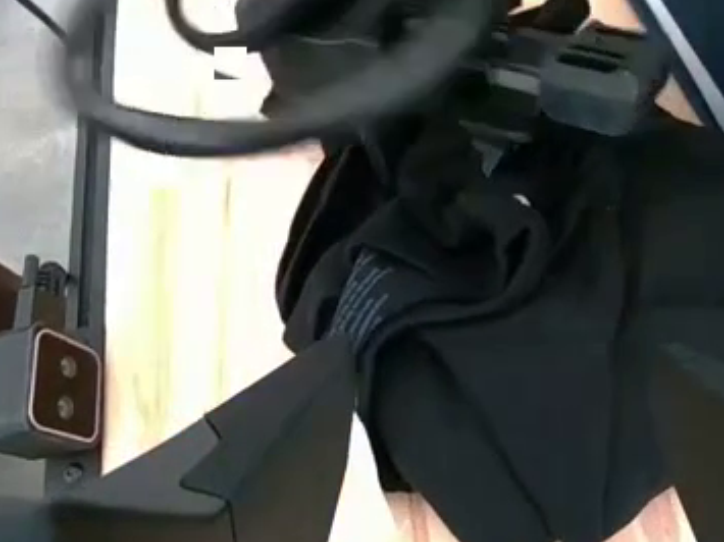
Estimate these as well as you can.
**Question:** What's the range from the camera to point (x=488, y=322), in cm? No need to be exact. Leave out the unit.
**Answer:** 28

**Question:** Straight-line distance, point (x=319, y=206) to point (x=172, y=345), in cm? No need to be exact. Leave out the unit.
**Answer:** 10

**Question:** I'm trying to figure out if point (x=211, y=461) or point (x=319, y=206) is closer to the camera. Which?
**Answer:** point (x=211, y=461)

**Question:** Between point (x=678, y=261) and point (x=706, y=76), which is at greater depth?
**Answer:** point (x=706, y=76)

